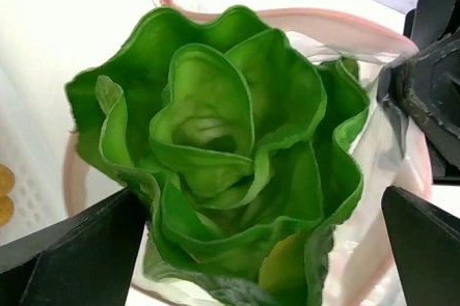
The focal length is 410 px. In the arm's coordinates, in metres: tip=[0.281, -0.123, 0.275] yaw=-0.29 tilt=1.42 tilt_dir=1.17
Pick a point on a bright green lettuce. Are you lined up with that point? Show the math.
Bright green lettuce: at (210, 117)
Going straight down, the gripper lands at: (88, 294)
Offset right in the image: about -0.033 m, after correcting for the viewing angle (in raw pixels, the point is right of the landing spot)
Offset up in the image: about 0.013 m
Image right, in the arm's axes = (cos(yaw), sin(yaw)) = (cos(-0.29), sin(-0.29)) = (0.958, -0.286)
Image up, in the arm's axes = (-sin(yaw), cos(yaw)) = (0.286, 0.958)
Move = offset right * image right + offset up * image up = -0.033 * (0.958, -0.286) + 0.013 * (0.286, 0.958) = (-0.028, 0.022) m
New position = tip + move = (0.281, -0.123) + (-0.028, 0.022) = (0.253, -0.101) m
Distance to move = sqrt((-0.028)^2 + 0.022^2) = 0.036 m
Lined up (within 0.02 m)? 0.036 >= 0.02, so no
